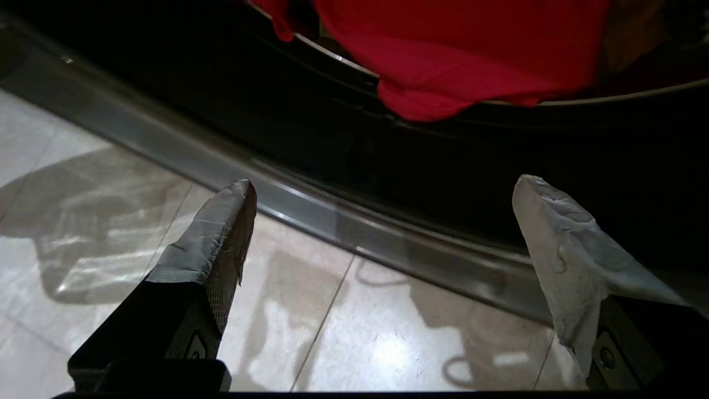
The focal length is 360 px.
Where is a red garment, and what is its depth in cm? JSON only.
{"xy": [456, 53], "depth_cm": 21.1}
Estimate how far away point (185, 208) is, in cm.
65.6
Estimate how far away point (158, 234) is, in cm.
65.3
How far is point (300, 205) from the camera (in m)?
0.32
